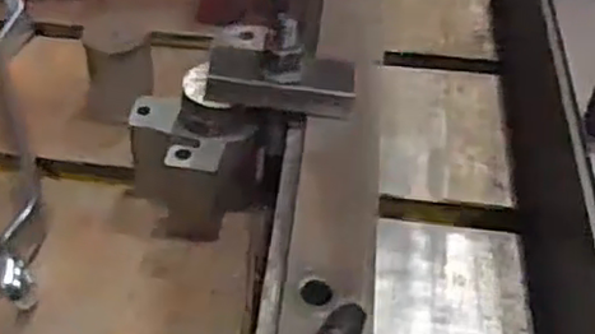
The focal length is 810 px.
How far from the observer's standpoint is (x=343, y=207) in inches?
15.88

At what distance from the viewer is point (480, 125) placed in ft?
1.869

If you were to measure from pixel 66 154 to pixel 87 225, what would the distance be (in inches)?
2.68

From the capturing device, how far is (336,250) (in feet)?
1.266

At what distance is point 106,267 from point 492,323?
0.711 ft

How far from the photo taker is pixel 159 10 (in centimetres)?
66.4

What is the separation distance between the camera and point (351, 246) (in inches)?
15.30

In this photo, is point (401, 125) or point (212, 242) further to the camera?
point (401, 125)

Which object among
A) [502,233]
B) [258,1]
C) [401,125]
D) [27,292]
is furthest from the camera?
[258,1]

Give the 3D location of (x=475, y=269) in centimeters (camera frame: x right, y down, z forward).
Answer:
(10.0, 5.8, 48.5)

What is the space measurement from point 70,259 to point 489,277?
0.790 ft

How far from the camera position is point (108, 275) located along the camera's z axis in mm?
469

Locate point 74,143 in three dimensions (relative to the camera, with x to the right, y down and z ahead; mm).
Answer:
(-152, -16, 542)

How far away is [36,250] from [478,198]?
0.269 m

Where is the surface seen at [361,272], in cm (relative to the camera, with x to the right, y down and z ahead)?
(2.8, 4.8, 38.1)

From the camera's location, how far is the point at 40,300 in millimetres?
447

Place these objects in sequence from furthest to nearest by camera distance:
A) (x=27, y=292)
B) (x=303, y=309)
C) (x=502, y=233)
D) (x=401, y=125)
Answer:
1. (x=401, y=125)
2. (x=502, y=233)
3. (x=27, y=292)
4. (x=303, y=309)

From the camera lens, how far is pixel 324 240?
390 mm

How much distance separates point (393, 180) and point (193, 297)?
5.77 inches

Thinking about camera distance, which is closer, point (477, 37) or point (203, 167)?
point (203, 167)

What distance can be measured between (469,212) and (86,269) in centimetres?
23.3

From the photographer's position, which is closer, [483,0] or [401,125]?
[401,125]

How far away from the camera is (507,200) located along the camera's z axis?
20.54 inches
